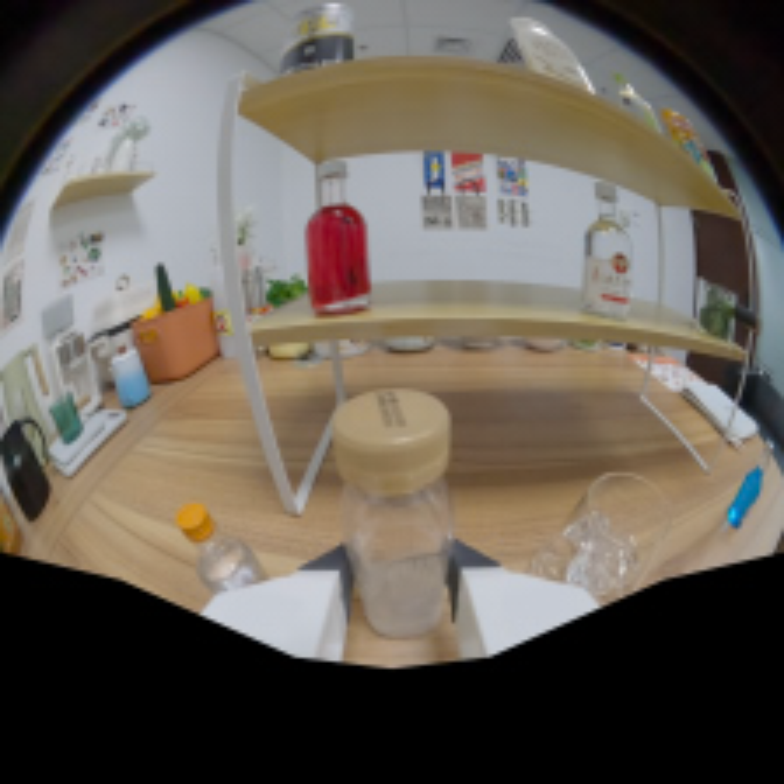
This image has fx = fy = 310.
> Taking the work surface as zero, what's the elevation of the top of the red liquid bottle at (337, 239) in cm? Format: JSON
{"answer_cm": 25.1}
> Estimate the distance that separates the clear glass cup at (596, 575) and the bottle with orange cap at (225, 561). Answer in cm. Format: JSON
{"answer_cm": 19.1}
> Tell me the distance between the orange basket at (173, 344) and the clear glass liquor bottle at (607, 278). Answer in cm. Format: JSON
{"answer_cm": 68.9}
